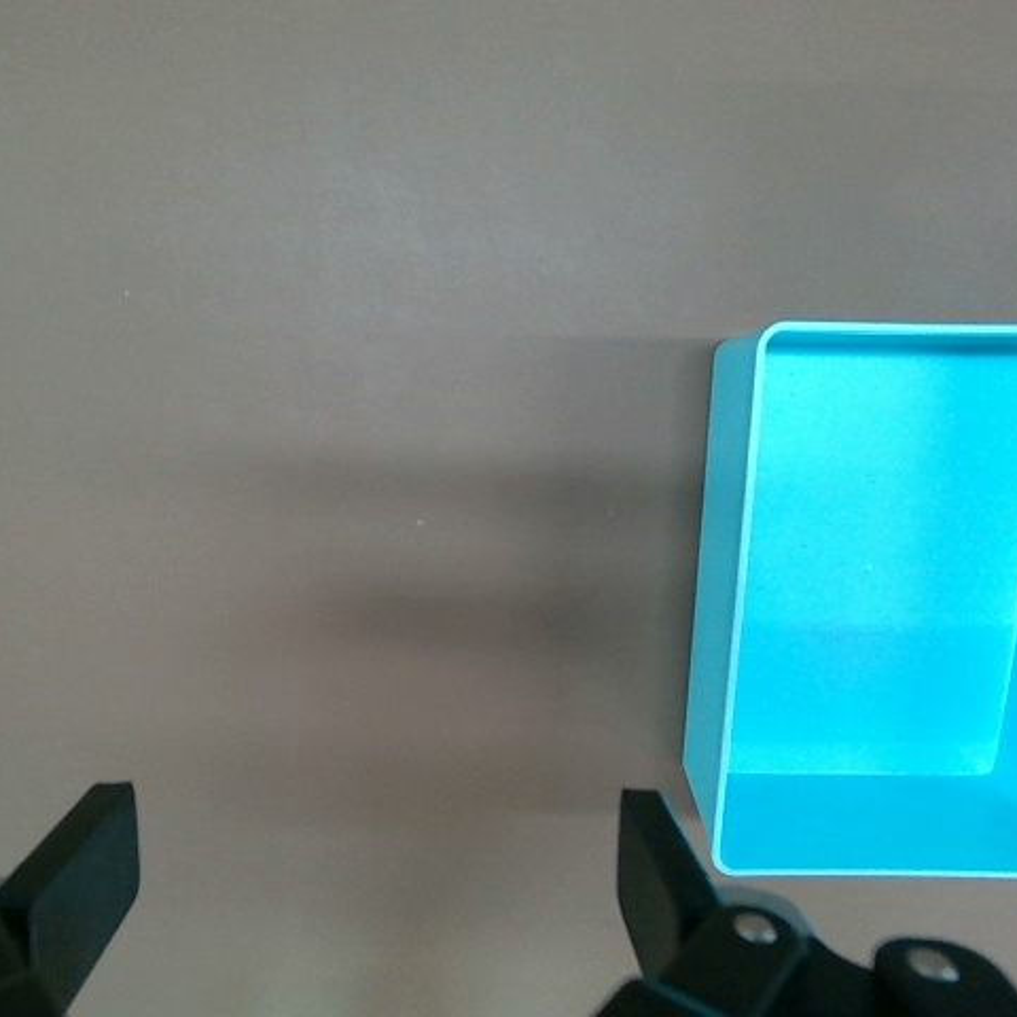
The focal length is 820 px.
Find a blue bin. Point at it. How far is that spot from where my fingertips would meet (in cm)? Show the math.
Where the fingertips would meet: at (385, 810), depth ≈ 16.4 cm
Blue bin: at (903, 676), depth ≈ 56.0 cm
Forward = object depth - fingertip depth = 56.0 - 16.4 = 39.6 cm
Right of the fingertips ≈ 33.0 cm
Down from the fingertips ≈ 5.4 cm
Distance = sqrt(forward^2 + right^2 + down^2) = sqrt(39.6^2 + 33.0^2 + 5.4^2) = 51.8 cm
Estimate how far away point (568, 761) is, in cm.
57.9
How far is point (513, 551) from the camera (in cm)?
54.9
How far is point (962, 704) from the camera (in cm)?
56.3
